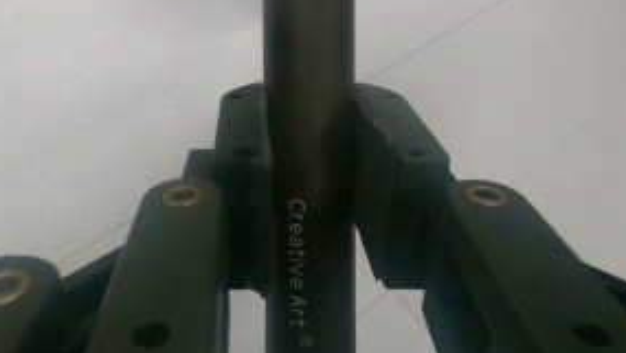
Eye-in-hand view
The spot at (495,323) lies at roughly 2.5 inches from the camera.
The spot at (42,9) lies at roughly 9.9 inches from the camera.
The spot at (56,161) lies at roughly 8.5 inches from the camera.
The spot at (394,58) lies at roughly 11.0 inches from the camera.
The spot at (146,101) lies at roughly 9.3 inches from the camera.
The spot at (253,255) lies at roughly 3.3 inches from the camera.
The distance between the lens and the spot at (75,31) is 9.8 inches.
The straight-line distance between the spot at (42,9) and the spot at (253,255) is 9.5 inches.
